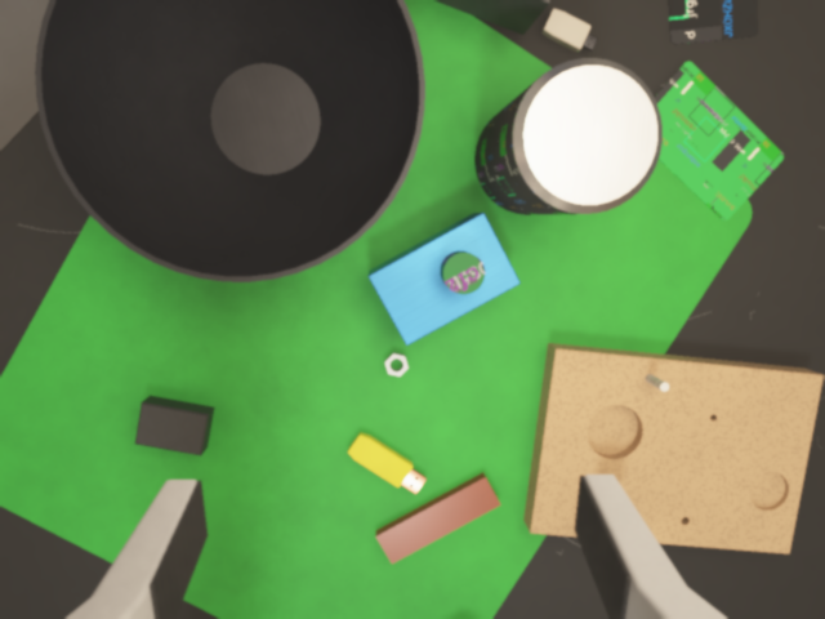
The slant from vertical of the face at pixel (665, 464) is 90 deg.
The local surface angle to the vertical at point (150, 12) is 31 deg.
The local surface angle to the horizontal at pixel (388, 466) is 0 deg.
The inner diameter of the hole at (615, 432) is 3.5 centimetres.
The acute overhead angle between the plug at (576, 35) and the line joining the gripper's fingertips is 25 deg.
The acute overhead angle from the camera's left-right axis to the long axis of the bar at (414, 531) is 29 deg.
